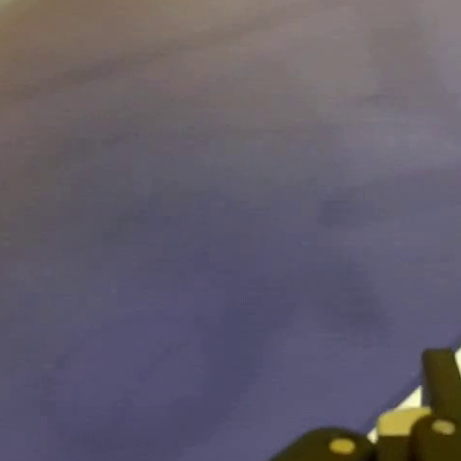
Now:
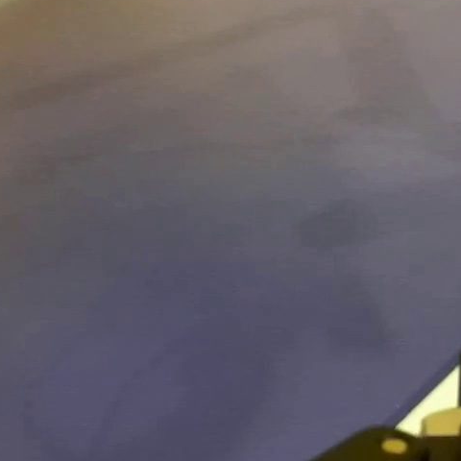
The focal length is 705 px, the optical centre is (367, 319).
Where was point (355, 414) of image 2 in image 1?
[372, 384]
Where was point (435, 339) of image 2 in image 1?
[446, 317]
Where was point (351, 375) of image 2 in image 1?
[368, 348]
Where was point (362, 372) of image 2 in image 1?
[379, 345]
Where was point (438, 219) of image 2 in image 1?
[453, 201]
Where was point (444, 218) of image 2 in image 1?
[459, 200]
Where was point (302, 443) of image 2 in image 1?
[321, 411]
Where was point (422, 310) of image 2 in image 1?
[437, 288]
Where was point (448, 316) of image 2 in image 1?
out of view
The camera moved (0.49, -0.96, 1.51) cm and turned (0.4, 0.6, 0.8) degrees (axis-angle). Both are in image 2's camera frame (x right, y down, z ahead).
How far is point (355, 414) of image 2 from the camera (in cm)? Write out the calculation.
In image 1: (372, 384)
Lens distortion: small
Without the rotation = (372, 384) rotated by (-0.4, -0.6, -0.8) degrees = (366, 389)
Disparity in y = 389 - 414 = -25 px
Pixels from centre = 389 - 319 = 70 px
Depth = (focal length * move down - pixels from centre * move ahead) / disparity = (705 * (-0.96) - 70 * 1.51) / (-25) = (-676.8 - 105.7) / (-25) = -782.5 / (-25) = 31.3 cm
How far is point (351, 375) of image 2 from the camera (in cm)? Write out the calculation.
In image 1: (368, 348)
Lens distortion: small
Without the rotation = (368, 348) rotated by (-0.4, -0.6, -0.8) degrees = (361, 353)
Disparity in y = 353 - 375 = -22 px
Pixels from centre = 353 - 319 = 34 px
Depth = (focal length * move down - pixels from centre * move ahead) / disparity = (705 * (-0.96) - 34 * 1.51) / (-22) = (-676.8 - 51.34) / (-22) = -728.14 / (-22) = 33.1 cm
